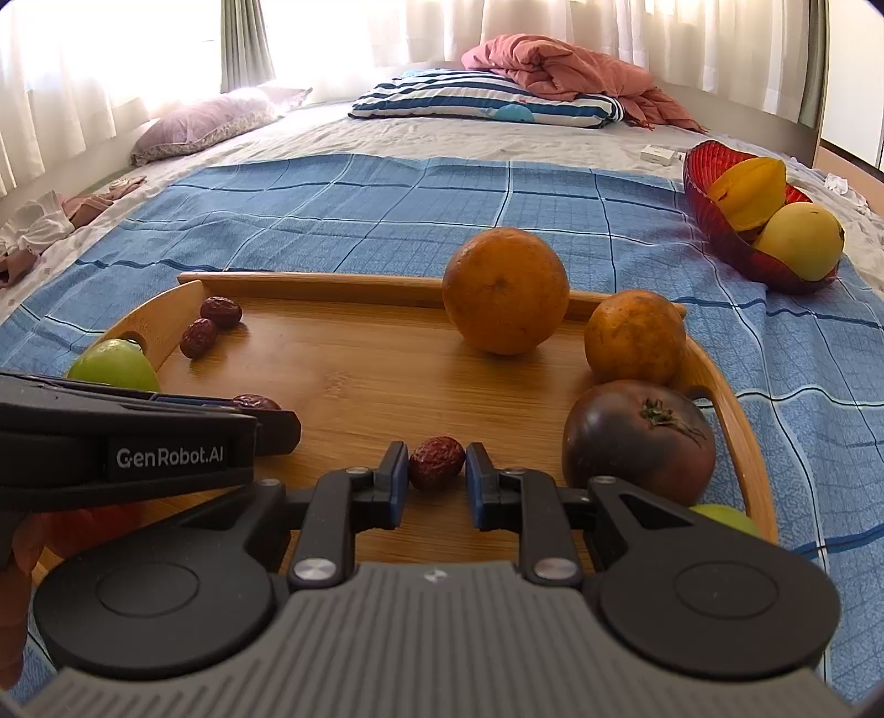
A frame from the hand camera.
> Do you know how wide the date is?
A. 2.4 cm
B. 1.3 cm
A
